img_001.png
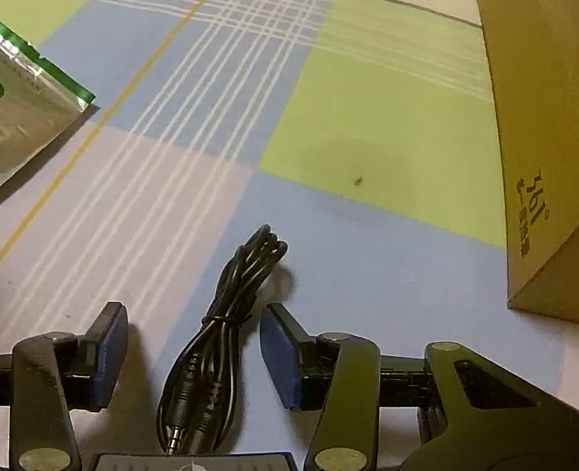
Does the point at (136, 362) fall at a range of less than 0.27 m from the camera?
Yes
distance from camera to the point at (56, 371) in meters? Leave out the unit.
0.079
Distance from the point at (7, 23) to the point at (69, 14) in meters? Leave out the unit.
0.041
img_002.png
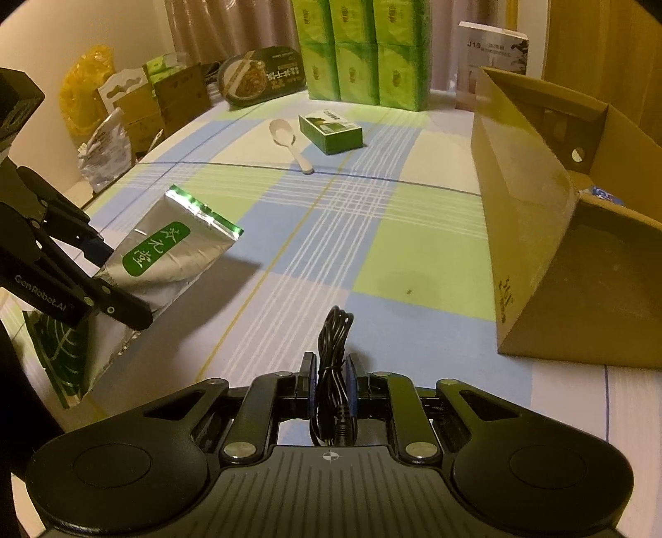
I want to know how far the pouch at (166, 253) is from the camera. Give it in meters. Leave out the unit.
0.201
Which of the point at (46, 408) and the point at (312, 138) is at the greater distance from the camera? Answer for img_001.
point at (312, 138)
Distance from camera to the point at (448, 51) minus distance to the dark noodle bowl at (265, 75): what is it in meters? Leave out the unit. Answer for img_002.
0.469
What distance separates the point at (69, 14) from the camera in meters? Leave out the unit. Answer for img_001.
0.268
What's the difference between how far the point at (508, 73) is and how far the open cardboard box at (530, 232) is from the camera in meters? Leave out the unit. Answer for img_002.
0.129
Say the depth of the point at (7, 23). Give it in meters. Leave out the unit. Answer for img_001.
0.259
